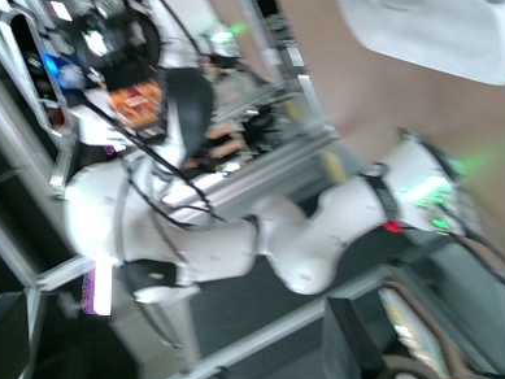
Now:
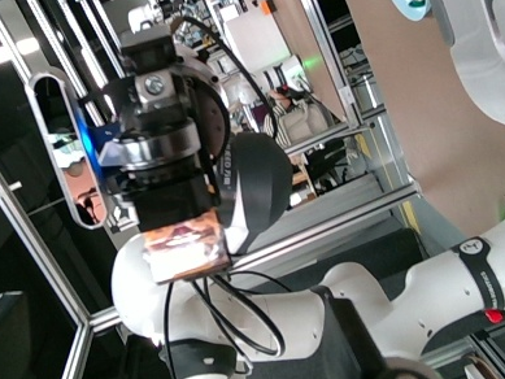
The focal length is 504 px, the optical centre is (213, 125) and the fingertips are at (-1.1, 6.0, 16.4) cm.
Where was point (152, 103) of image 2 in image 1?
[110, 17]
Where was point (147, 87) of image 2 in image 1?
[103, 8]
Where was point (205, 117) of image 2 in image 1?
[143, 42]
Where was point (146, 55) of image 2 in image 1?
out of view
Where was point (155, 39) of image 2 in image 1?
out of view
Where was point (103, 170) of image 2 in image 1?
[65, 91]
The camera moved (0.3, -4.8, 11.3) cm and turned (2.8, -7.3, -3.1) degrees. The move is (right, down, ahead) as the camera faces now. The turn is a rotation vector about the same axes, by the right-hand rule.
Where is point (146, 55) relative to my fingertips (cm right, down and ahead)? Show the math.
Match in image 1: out of view, so can't triangulate
Estimated depth ≈ 24.5 cm
Right of the camera = (x − centre x) × depth ÷ focal length = (146 − 213) × 24.5 ÷ 504 = -3.3 cm
Down from the camera = (y − centre y) × depth ÷ focal length = (55 − 125) × 24.5 ÷ 504 = -3.4 cm
From the fingertips = (right, down, depth) − fingertips = (-3.3, -3.4, 24.5) − (-1.1, 6.0, 16.4) = (-2.2, -9.4, 8.1) cm
Between the fingers? no
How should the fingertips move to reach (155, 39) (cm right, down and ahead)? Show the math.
Match in image 1: out of view, so can't triangulate
Estimated depth ≈ 24.7 cm
Right of the camera = (x − centre x) × depth ÷ focal length = (155 − 213) × 24.7 ÷ 504 = -2.8 cm
Down from the camera = (y − centre y) × depth ÷ focal length = (39 − 125) × 24.7 ÷ 504 = -4.2 cm
From the fingertips = (right, down, depth) − fingertips = (-2.8, -4.2, 24.7) − (-1.1, 6.0, 16.4) = (-1.7, -10.2, 8.3) cm
Between the fingers? no
